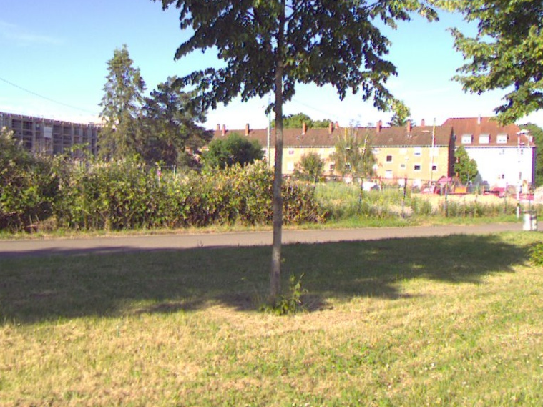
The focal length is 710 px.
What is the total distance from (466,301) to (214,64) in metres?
4.75

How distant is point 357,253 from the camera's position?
53.3ft

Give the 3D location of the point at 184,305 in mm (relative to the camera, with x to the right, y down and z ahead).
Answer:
(-1107, 1229, 8915)

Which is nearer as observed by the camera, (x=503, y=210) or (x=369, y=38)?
(x=369, y=38)

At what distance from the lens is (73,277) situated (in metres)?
10.3

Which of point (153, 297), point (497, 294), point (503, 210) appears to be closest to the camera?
point (153, 297)

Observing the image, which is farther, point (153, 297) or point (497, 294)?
point (497, 294)

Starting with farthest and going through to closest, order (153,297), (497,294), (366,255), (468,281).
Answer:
1. (366,255)
2. (468,281)
3. (497,294)
4. (153,297)

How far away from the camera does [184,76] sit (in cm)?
1023

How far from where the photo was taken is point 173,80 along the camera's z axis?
10092 mm

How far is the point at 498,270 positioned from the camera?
14.8 meters

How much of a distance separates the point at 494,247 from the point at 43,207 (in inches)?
459

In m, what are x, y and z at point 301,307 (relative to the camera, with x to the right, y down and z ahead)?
(0.35, 1.28, 9.24)

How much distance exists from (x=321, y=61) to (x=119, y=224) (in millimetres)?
12002

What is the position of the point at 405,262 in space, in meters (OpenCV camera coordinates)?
(2.61, 1.15, 15.01)

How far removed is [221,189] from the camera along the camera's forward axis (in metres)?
22.8

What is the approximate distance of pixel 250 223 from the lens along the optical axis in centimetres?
2333

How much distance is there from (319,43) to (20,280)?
519 cm

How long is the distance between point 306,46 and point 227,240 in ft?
32.2

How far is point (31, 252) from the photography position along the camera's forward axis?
43.5 ft

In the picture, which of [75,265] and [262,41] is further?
[75,265]

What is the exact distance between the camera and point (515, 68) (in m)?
17.6

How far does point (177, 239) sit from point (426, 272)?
6.41m
